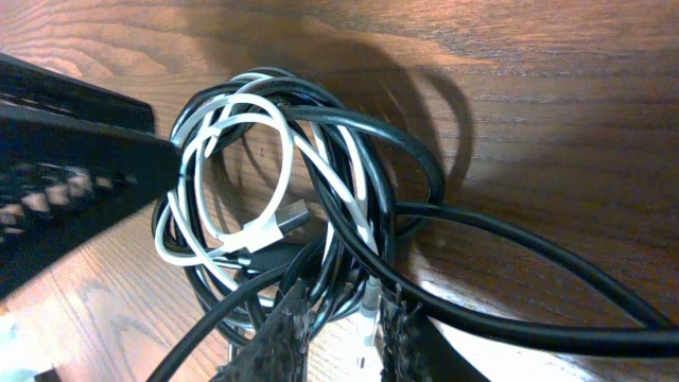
### Would the grey plug @ column 289, row 221 be close enough for the gripper if its fingertips can move just 6 centimeters? Write 1 for yes and 0 for no.
1

### with the small white plug @ column 369, row 308 as reference, is the grey plug @ column 289, row 221 up or down in the image
up

